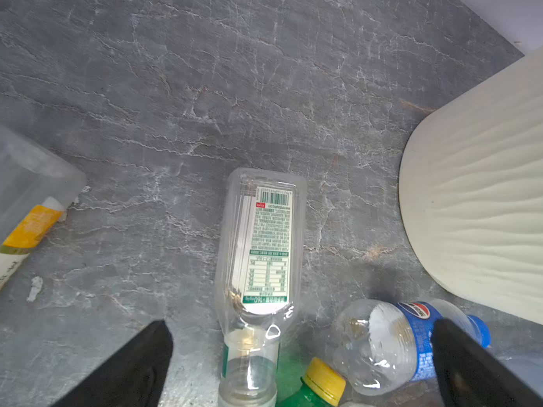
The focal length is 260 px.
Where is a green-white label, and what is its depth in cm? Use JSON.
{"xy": [268, 259], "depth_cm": 17.6}
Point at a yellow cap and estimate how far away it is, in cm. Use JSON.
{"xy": [320, 378], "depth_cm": 19.7}
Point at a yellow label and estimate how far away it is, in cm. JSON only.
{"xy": [33, 227], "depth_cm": 15.5}
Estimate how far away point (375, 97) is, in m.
0.300
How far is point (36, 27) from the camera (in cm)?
20.0
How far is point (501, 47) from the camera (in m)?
0.394
